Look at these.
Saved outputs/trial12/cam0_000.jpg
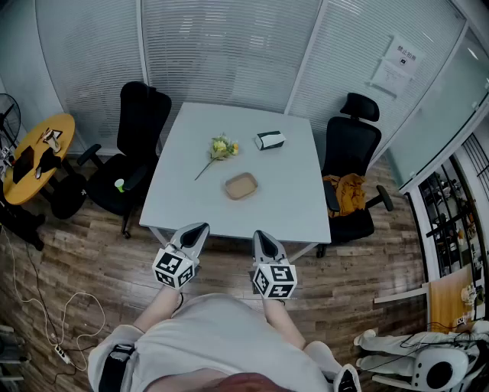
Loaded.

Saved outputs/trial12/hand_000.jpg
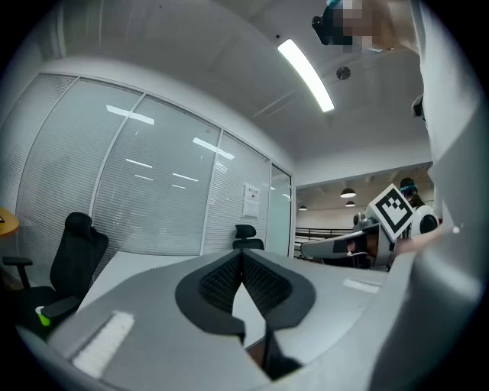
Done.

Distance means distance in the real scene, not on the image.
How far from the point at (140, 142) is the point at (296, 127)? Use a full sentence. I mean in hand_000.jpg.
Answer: The 3D distance between the point at (296, 127) and the point at (140, 142) comes to 11.1ft.
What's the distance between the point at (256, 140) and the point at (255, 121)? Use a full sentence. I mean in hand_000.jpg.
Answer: The estimated distance from the point at (255, 121) to the point at (256, 140) is 1.5ft.
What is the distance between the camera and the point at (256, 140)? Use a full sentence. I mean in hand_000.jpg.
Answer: The point at (256, 140) has a depth from the camera of 6.7ft.
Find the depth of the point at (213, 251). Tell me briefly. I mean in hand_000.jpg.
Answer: The scene depth at the point at (213, 251) is 4.0ft.
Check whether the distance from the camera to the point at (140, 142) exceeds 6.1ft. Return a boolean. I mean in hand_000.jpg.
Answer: False
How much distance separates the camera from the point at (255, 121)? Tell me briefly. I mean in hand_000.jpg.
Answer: The point at (255, 121) is at a depth of 6.9ft.
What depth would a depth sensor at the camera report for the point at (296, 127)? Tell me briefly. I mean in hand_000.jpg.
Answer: The point at (296, 127) lies at roughly 9.1ft from the camera.
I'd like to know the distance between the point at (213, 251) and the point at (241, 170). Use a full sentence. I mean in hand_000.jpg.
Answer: The Euclidean distance from the point at (213, 251) to the point at (241, 170) measures 3.8ft.
